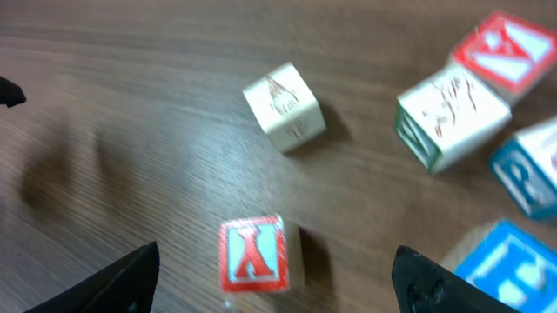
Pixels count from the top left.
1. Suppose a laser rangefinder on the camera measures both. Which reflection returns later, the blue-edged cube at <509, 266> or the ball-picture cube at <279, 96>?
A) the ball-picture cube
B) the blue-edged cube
A
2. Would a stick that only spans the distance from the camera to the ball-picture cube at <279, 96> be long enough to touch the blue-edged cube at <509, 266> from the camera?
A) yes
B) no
A
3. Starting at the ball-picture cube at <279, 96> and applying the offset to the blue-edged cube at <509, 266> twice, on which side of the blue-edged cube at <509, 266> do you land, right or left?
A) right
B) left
A
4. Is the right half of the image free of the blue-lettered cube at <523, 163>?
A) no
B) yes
A
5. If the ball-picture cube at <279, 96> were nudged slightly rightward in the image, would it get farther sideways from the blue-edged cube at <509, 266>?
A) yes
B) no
B
